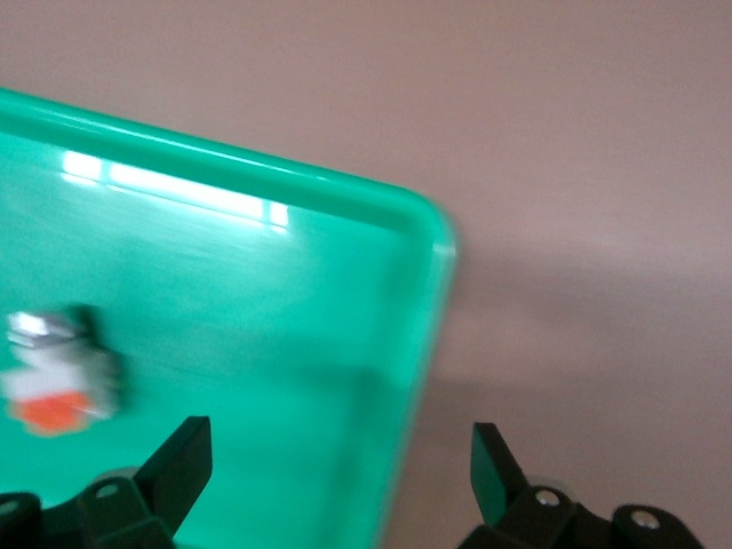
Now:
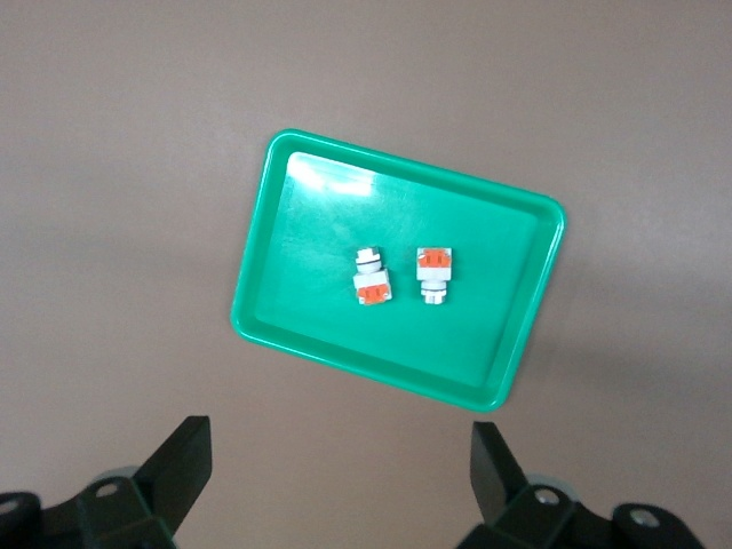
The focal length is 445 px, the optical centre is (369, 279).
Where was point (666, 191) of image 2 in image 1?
[643, 178]
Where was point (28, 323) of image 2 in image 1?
out of view
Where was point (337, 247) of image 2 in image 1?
[0, 307]
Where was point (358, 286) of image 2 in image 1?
[18, 396]
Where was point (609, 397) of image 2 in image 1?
out of view
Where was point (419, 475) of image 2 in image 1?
out of view
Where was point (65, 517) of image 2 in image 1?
on the gripper
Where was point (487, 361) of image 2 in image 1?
[323, 522]
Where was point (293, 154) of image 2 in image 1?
out of view
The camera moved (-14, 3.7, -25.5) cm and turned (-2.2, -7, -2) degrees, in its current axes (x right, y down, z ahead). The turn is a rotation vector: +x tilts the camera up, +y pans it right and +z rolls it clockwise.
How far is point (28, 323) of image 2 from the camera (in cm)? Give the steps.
Same point in image 1: out of view, so can't triangulate
Estimated depth ~ 59.5 cm
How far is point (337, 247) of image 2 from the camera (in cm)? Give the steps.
Same point in image 1: (0, 307)
Lens distortion: small
Without the rotation = (0, 307) rotated by (2.2, 7, 2) degrees = (84, 277)
Shift in x = 84 - 337 = -253 px
Pixels from centre = 84 - 369 = -285 px
Depth = (focal length * move right - pixels from centre * move ahead) / shift = (445 * (-14) - (-285) * (-25.5)) / (-253) = (-6230 - 7267.5) / (-253) = -13497.5 / (-253) = 53.3 cm
